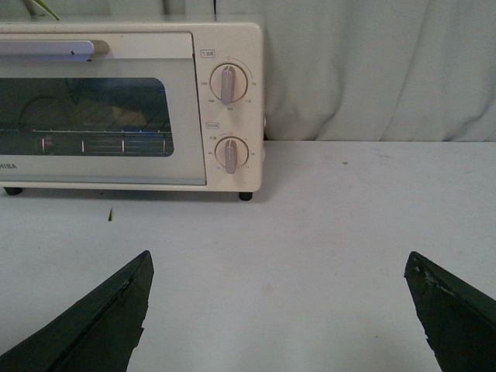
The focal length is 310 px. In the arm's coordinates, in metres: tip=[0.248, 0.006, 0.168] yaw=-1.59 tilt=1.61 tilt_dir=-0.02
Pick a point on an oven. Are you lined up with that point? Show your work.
Oven: pixel (186, 166)
Going straight down, the gripper lands: below the picture
Error right in the picture ≈ -0.080 m
Error up in the picture ≈ 0.241 m
Picture right, in the arm's axes = (cos(yaw), sin(yaw)) = (cos(-1.59), sin(-1.59)) = (-0.019, -1.000)
Picture up, in the arm's axes = (-sin(yaw), cos(yaw)) = (1.000, -0.019)
Move = error right · picture right + error up · picture up = -0.080 · (-0.019, -1.000) + 0.241 · (1.000, -0.019) = (0.243, 0.075) m
Target = tip + move = (0.248, 0.006) + (0.243, 0.075) = (0.491, 0.081) m
Distance to move = √(0.243² + 0.075²) = 0.254 m
Lined up (within 0.02 m)? 0.254 ≥ 0.02, so no
